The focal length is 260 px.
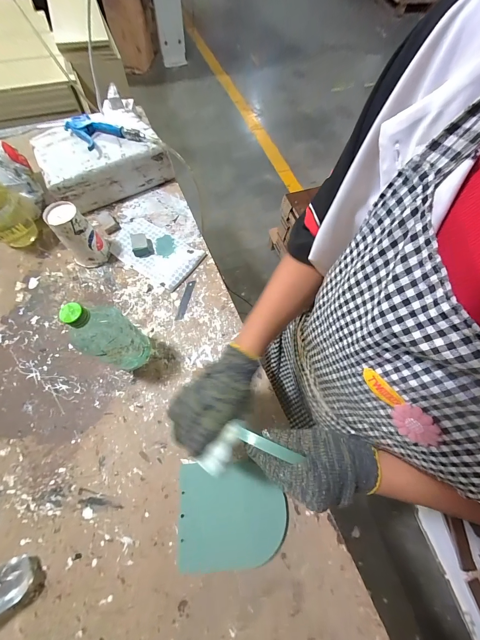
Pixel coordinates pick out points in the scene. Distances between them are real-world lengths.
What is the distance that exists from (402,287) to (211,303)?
0.422 metres

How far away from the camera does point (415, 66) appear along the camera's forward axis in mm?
165

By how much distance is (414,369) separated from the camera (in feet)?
0.693

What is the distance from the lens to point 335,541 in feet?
1.376

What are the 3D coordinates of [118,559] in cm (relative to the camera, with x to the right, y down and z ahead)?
(-19.1, 37.7, 40.7)

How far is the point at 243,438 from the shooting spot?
0.300 meters

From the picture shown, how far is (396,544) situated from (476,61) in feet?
5.317

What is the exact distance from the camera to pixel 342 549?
0.415 meters

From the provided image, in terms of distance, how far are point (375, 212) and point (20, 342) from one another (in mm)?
678

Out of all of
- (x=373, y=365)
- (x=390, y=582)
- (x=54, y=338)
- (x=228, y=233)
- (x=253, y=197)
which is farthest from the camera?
(x=253, y=197)

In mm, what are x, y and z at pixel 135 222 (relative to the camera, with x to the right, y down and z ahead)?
(-270, -250, 666)

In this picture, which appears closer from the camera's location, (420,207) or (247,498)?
(420,207)

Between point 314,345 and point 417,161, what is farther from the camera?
point 314,345

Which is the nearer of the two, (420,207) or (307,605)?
(420,207)

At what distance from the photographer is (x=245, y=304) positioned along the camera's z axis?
4.881 ft

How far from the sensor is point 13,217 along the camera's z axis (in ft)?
1.997

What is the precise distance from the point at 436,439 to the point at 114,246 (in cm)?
67.7

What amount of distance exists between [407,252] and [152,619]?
58.4 centimetres

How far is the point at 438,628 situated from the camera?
1.031 metres

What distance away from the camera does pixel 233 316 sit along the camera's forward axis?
0.559 metres

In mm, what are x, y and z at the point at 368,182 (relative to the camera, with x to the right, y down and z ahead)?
(116, -124, 234)

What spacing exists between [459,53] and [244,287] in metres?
1.420

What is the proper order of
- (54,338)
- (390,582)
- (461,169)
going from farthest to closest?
(390,582) > (54,338) > (461,169)
